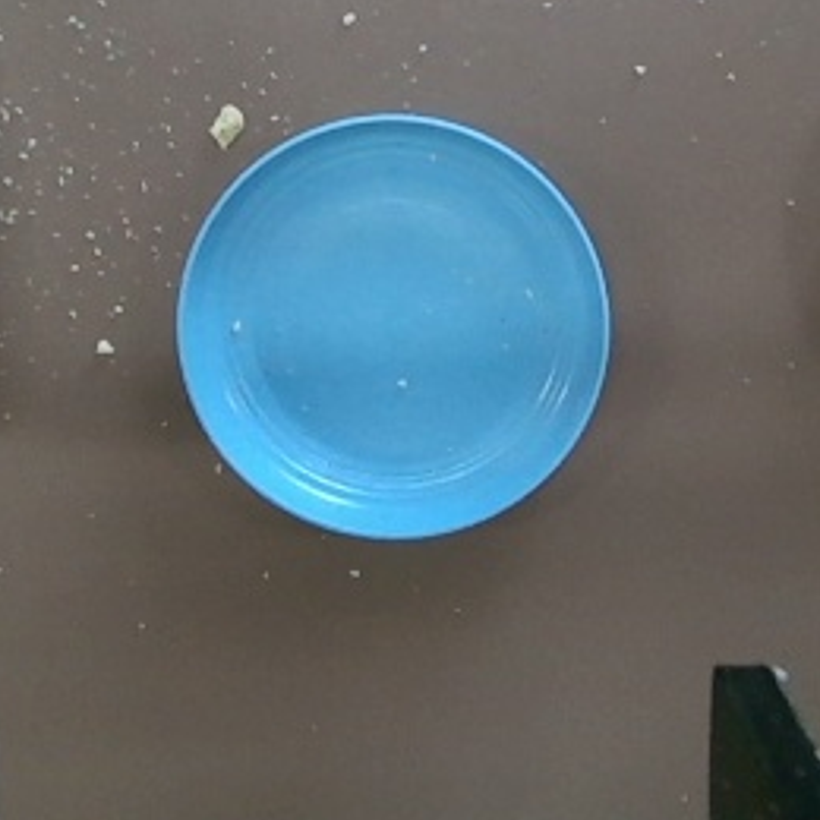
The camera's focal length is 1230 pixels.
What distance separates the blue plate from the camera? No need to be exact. Around 58 cm.
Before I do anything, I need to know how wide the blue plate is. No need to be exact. Probably around 20 cm.
